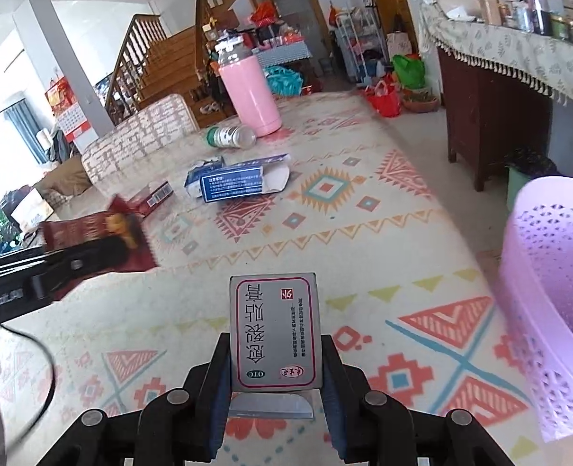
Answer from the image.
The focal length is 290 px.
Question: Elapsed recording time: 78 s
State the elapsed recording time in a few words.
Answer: 78 s

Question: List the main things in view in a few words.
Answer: Table, patterned tablecloth, pink bottle, purple basket, boxes, gripper

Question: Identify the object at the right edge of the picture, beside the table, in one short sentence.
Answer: It is a purple plastic basket with holes in its side.

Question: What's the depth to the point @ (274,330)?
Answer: Approximately 101 mm.

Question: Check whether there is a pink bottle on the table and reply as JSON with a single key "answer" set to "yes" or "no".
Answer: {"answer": "yes"}

